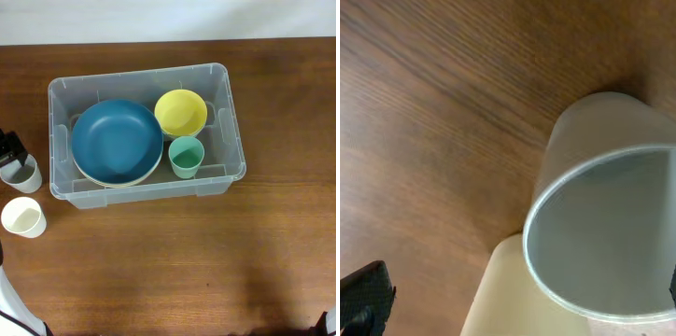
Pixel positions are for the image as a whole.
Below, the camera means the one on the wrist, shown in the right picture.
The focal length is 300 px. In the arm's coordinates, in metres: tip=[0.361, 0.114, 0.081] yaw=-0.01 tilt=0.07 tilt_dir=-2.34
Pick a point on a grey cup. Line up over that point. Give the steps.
Grey cup: at (646, 224)
Spot straight below the gripper: (534, 246)
Gap right in the image ~ 0.053 m
Gap up in the image ~ -0.017 m (measured parallel to the ground, though from here the point appears above the landing spot)
Image right, in the arm's axes = (cos(yaw), sin(yaw)) = (cos(-0.01), sin(-0.01)) = (1.000, -0.010)
Image up, in the arm's axes = (-sin(yaw), cos(yaw)) = (0.010, 1.000)
Move = gap right * image right + gap up * image up = 0.053 * (1.000, -0.010) + (-0.017) * (0.010, 1.000) = (0.053, -0.018) m
Target = tip + move = (0.361, 0.114) + (0.053, -0.018) = (0.414, 0.096) m
Length of the move = sqrt(0.053**2 + (-0.018)**2) = 0.056 m
Lined up to begin with (within 0.02 m)? 0.056 >= 0.02, so no
